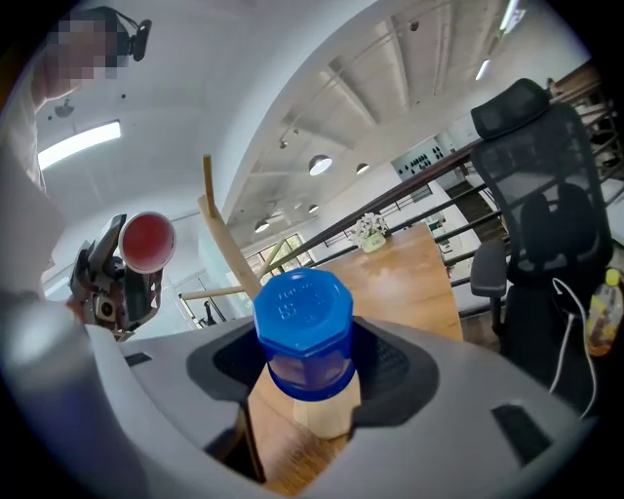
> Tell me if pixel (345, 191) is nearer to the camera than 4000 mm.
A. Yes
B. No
B
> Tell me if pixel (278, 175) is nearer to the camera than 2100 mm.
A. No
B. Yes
A
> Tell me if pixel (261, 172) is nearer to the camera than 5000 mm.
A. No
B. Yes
B
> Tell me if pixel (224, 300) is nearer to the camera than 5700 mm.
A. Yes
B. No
A
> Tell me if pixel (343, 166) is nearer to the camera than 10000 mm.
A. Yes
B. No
A
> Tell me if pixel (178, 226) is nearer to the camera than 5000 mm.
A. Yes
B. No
A
